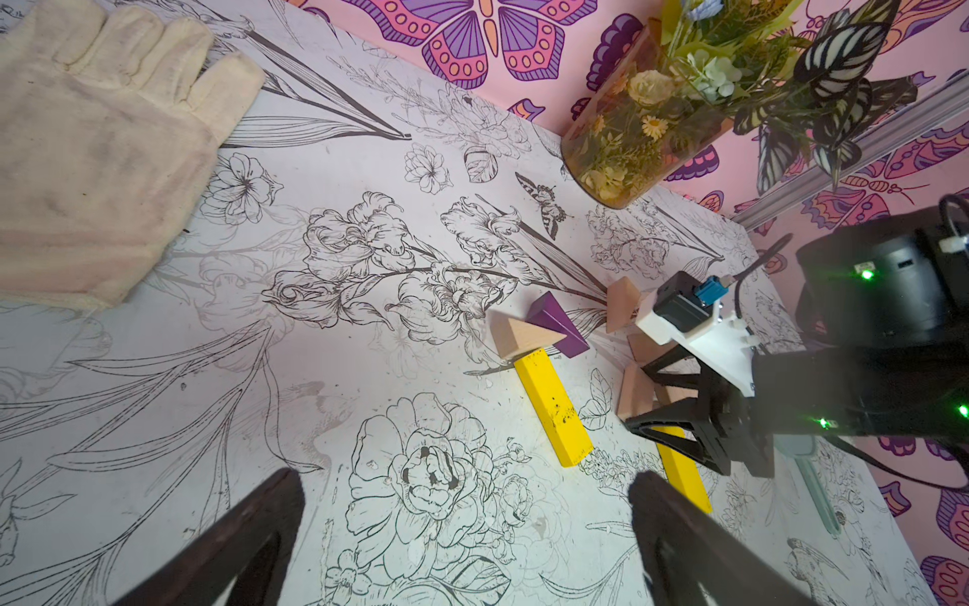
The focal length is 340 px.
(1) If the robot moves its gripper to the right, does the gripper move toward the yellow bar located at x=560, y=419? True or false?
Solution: True
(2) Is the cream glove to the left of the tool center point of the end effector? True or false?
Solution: True
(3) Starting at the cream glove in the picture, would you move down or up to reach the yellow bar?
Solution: Down
